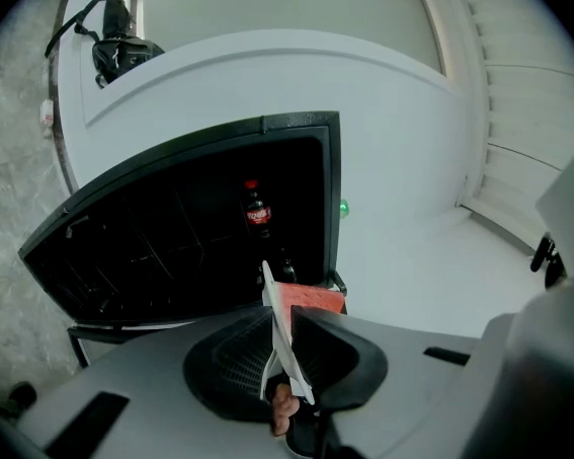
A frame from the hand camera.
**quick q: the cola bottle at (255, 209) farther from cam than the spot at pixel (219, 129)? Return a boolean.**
True

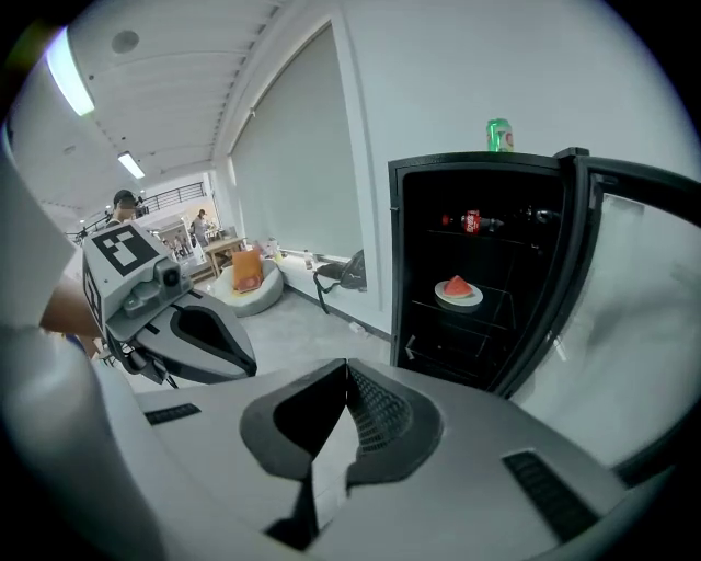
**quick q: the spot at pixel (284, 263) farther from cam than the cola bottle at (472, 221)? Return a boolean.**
True

